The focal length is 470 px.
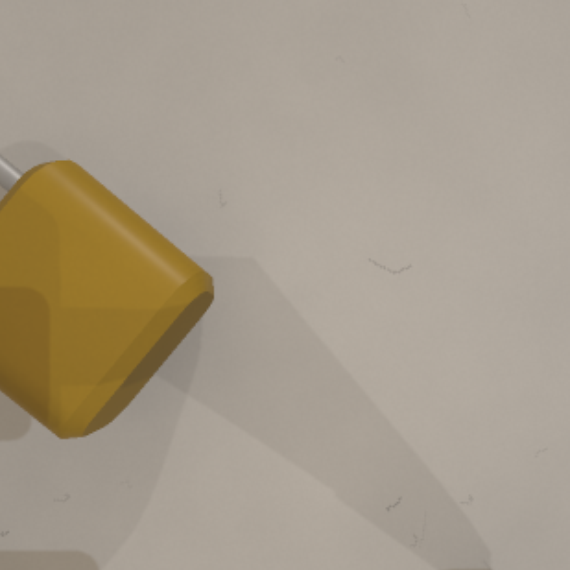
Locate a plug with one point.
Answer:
(59,294)

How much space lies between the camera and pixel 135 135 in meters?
0.106

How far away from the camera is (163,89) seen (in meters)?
0.108

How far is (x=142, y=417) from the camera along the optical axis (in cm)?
10.0

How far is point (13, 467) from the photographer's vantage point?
98 mm

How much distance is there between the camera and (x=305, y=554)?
9.6cm

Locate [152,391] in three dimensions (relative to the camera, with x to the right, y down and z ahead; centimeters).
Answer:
(-2.9, 2.4, 10.0)

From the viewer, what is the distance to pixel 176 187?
0.105 metres

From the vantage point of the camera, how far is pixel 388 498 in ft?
0.321

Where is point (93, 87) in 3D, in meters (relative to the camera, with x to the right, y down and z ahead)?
(-0.040, -0.040, 0.107)

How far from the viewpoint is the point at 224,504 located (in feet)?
0.320
